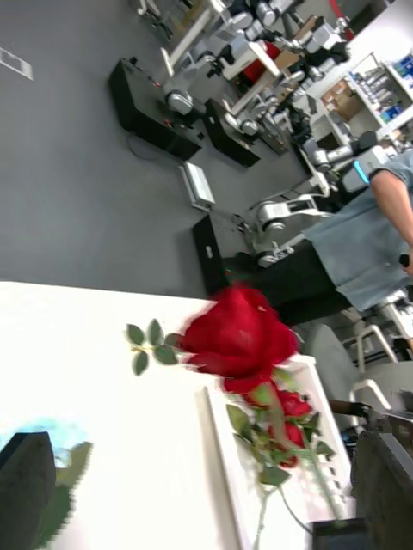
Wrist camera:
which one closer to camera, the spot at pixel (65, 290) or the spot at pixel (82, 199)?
the spot at pixel (65, 290)
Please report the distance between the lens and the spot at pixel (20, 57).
6.6 feet
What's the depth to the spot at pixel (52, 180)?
5.6 feet
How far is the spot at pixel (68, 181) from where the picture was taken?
5.9 feet
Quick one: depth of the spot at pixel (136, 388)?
1.8 feet
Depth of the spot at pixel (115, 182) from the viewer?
6.8 feet
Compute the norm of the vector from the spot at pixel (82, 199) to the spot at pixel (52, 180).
0.6 feet
